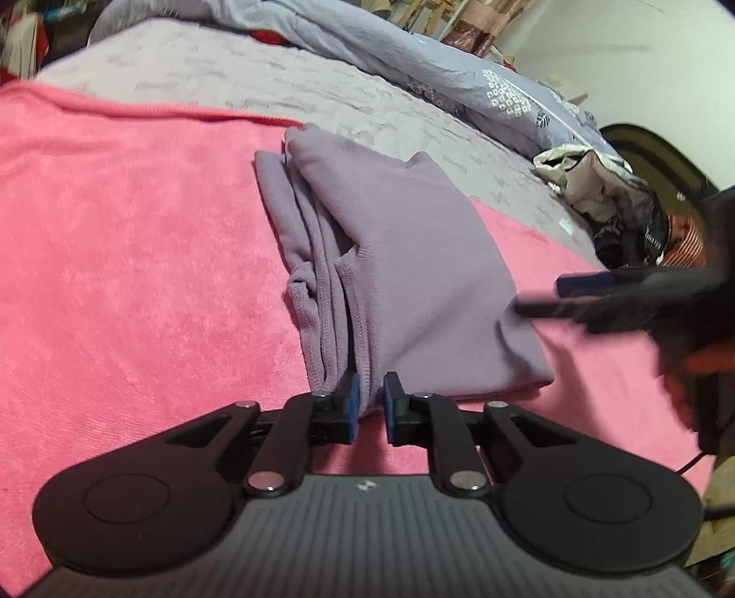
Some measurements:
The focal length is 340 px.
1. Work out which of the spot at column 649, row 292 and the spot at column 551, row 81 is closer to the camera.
spot at column 649, row 292
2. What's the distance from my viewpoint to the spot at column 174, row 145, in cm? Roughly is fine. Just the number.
23
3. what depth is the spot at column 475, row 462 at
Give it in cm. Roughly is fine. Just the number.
6
